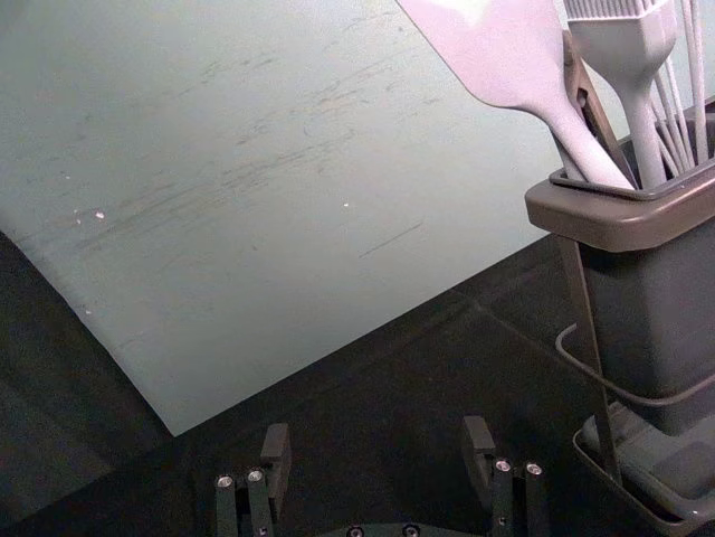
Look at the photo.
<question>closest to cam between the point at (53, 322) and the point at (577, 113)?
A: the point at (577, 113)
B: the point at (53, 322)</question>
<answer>A</answer>
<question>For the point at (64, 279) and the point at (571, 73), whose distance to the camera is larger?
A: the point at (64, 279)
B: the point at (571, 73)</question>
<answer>A</answer>
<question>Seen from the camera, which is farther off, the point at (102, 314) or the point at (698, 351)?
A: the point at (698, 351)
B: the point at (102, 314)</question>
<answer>B</answer>
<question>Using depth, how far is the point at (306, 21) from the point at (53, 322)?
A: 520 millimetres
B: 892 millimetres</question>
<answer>A</answer>
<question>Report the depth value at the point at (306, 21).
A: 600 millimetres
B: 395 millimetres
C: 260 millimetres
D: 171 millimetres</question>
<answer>A</answer>
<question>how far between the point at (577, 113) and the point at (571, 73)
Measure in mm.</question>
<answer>14 millimetres</answer>
